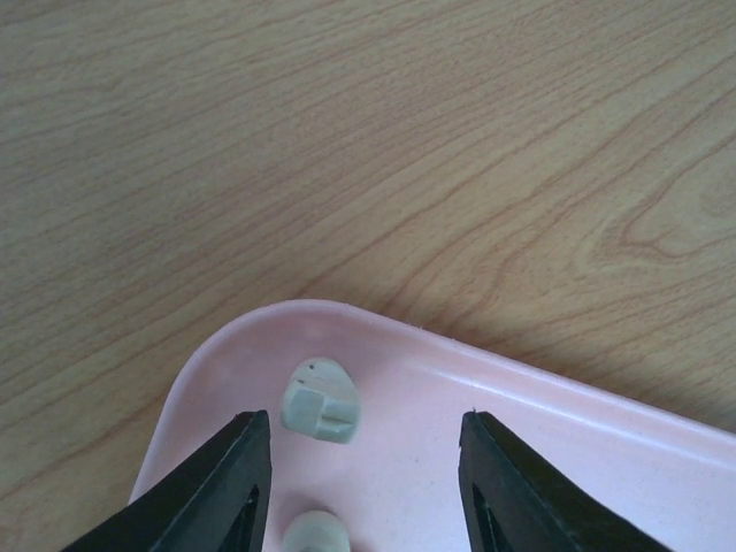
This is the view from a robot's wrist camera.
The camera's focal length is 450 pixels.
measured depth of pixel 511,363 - 12 cm
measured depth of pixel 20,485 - 11 cm
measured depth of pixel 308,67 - 13 cm
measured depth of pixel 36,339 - 11 cm
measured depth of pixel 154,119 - 12 cm
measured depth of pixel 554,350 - 13 cm
